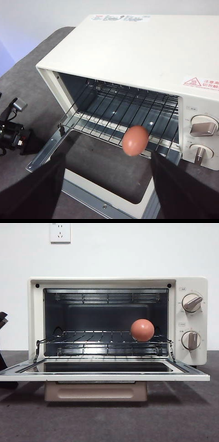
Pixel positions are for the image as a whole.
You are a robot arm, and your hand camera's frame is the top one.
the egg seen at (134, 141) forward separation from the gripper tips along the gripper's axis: 21.4 centimetres
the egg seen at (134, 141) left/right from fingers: 4.8 centimetres to the right
